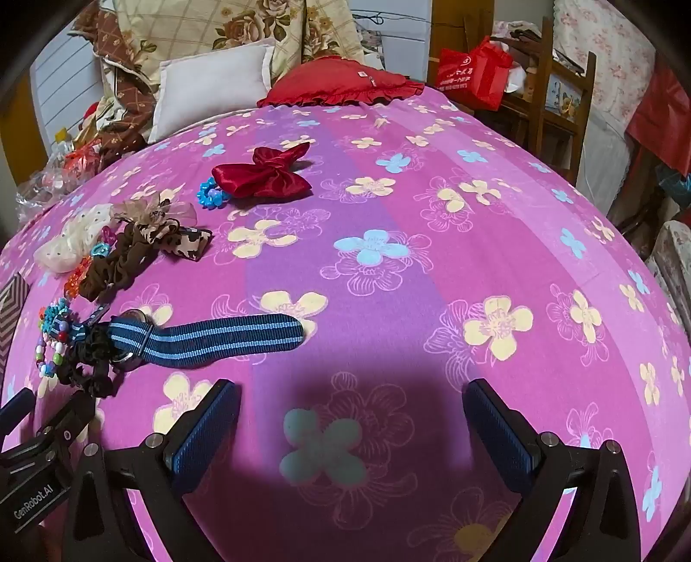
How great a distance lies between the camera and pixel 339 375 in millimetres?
118

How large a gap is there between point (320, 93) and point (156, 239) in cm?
52.2

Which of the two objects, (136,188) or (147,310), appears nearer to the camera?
(147,310)

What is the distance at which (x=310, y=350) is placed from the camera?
4.93 inches

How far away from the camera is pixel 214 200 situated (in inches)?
7.69

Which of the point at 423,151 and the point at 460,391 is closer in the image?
the point at 460,391

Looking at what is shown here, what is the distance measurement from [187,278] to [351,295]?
11.1 cm

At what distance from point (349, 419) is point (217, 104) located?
2.821 ft

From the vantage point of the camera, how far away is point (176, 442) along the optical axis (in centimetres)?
6.3

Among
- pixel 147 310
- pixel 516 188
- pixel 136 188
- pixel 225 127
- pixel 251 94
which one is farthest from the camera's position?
pixel 251 94

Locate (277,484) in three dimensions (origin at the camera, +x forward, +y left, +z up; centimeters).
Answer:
(8.9, 2.9, -7.3)

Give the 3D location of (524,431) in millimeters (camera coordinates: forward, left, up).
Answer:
(67, -59, -42)

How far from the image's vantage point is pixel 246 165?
0.634 ft

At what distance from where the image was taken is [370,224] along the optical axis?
18.1 centimetres

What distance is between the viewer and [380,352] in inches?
4.90

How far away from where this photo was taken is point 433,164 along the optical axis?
0.25 m

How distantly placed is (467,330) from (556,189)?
0.30 meters

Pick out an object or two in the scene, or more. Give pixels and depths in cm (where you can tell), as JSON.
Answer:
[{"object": "strap", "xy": [207, 340], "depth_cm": 11.5}, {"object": "red bag", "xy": [475, 73]}]
